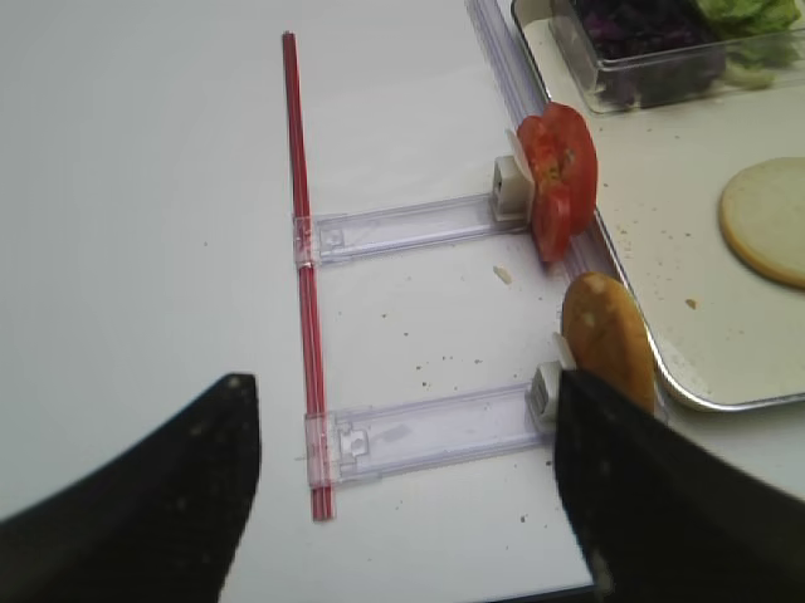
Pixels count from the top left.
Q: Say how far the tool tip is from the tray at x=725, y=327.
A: approx 295 millimetres
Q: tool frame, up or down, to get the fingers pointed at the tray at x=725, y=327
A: down
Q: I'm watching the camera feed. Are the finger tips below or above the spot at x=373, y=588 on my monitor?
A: above
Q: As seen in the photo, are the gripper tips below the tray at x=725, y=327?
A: yes
